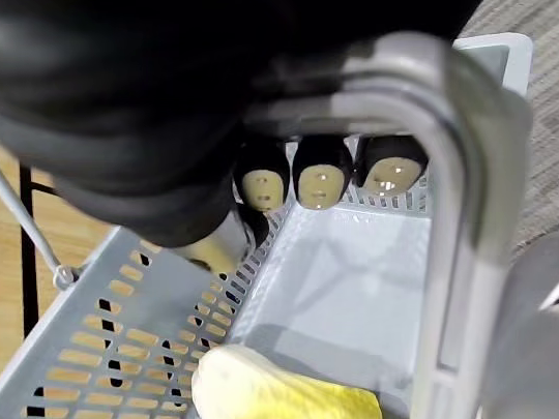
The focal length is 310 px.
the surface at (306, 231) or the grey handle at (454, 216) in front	The grey handle at (454, 216).
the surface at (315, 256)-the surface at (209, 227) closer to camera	The surface at (209, 227).
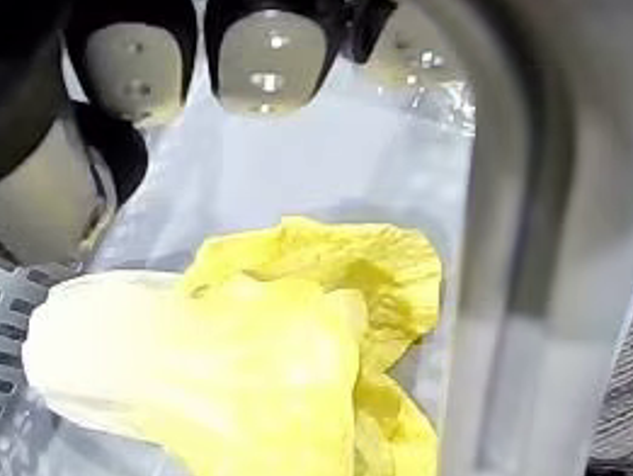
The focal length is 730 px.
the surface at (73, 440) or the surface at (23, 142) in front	The surface at (23, 142).
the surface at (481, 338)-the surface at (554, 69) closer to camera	The surface at (554, 69).
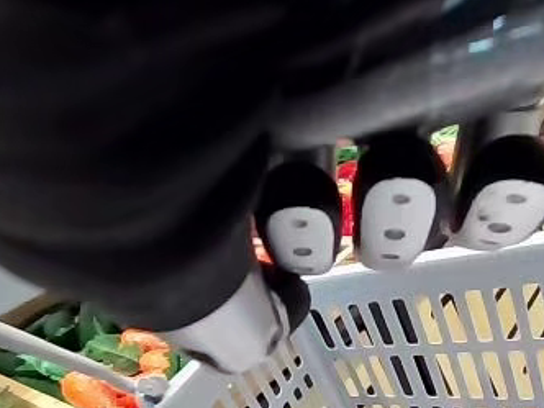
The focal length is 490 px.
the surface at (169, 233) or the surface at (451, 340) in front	The surface at (169, 233).
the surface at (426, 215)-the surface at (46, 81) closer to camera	The surface at (46, 81).
